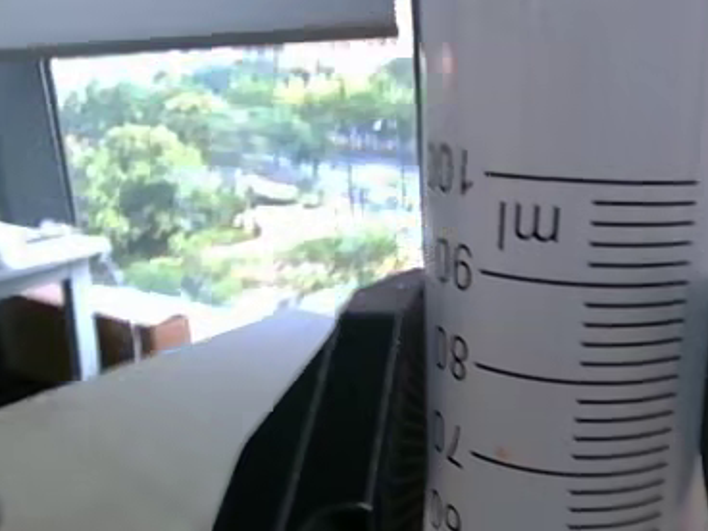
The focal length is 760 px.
**Is point 637,489 nearer than 10 cm to the camera or not? Reply YES or NO.**
YES

**Is point 495,4 nearer than 5 cm to the camera or not? Reply YES or NO.**
NO

**Is point 493,433 nearer than 20 cm to the camera or not? Reply YES or NO.**
YES

